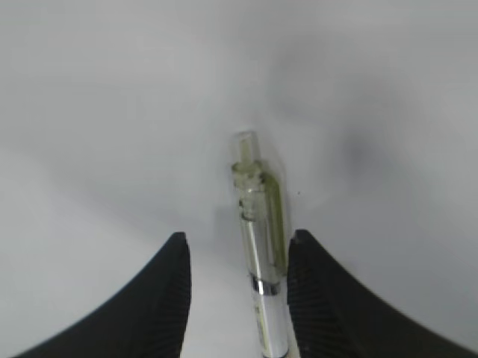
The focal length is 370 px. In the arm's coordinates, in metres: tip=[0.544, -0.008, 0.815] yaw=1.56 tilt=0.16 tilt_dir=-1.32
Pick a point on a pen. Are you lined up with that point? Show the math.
Pen: pixel (261, 268)
Spot straight below the gripper: (241, 220)
Error right in the image ~ 0.008 m
Error up in the image ~ -0.019 m
Image right, in the arm's axes = (cos(yaw), sin(yaw)) = (cos(1.56), sin(1.56)) = (0.011, 1.000)
Image up, in the arm's axes = (-sin(yaw), cos(yaw)) = (-1.000, 0.011)
Move = error right * image right + error up * image up = 0.008 * (0.011, 1.000) + (-0.019) * (-1.000, 0.011) = (0.019, 0.008) m
Target = tip + move = (0.544, -0.008) + (0.019, 0.008) = (0.563, 0.000) m
Distance to move = sqrt(0.019**2 + 0.008**2) = 0.021 m
Lined up (within 0.02 m)? 0.021 >= 0.02, so no
